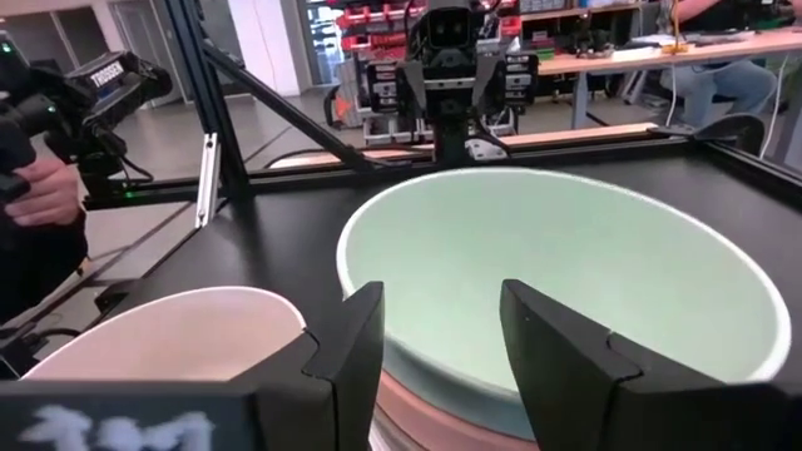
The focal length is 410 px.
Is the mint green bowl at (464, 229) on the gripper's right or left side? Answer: right
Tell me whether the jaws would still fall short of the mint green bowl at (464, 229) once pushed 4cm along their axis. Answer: yes
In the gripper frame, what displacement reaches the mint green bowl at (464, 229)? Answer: right by 2.2cm, down by 2.1cm and forward by 10.2cm
